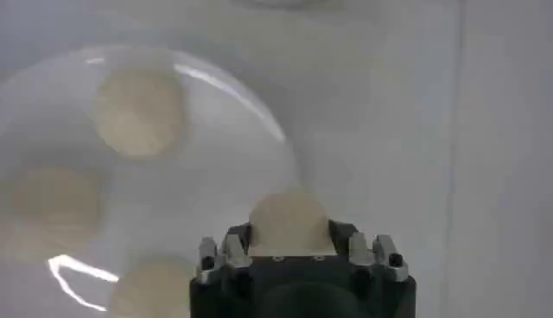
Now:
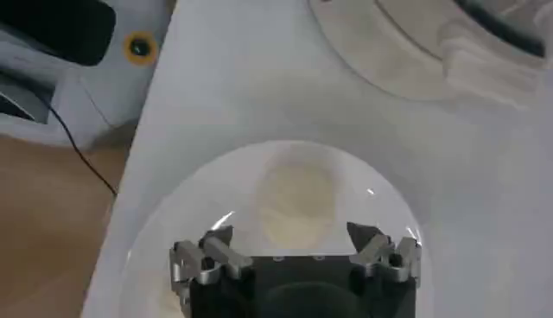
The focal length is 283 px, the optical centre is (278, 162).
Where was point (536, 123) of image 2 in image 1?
[400, 28]
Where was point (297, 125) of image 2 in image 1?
[138, 37]
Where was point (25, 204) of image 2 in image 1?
out of view
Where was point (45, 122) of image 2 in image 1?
out of view
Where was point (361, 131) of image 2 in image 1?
[213, 41]
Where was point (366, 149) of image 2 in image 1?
[221, 58]
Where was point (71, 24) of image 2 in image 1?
out of view
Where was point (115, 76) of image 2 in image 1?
out of view
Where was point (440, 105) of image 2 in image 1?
[299, 13]
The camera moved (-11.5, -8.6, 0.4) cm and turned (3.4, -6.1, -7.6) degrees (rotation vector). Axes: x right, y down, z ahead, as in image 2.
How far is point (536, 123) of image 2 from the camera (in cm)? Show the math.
Same point in image 1: (400, 28)
Lens distortion: small
Without the rotation = (400, 28) rotated by (-3.4, 6.1, 7.6) degrees = (450, 61)
Shift in x = 450 - 536 = -86 px
Pixels from centre = 450 - 278 = 172 px
Depth = (focal length · move right - pixels from centre · move ahead) / shift = (283 · (-11.5) - 172 · 0.4) / (-86) = (-3254.5 - 68.8) / (-86) = -3323.3 / (-86) = 38.6 cm
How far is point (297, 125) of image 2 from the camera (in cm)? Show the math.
Same point in image 1: (138, 37)
Lens distortion: small
Without the rotation = (138, 37) rotated by (-3.4, 6.1, 7.6) degrees = (192, 47)
Shift in x = 192 - 297 = -105 px
Pixels from centre = 192 - 278 = -86 px
Depth = (focal length · move right - pixels from centre · move ahead) / shift = (283 · (-11.5) - (-86) · 0.4) / (-105) = (-3254.5 - (-34.4)) / (-105) = -3220.1 / (-105) = 30.7 cm
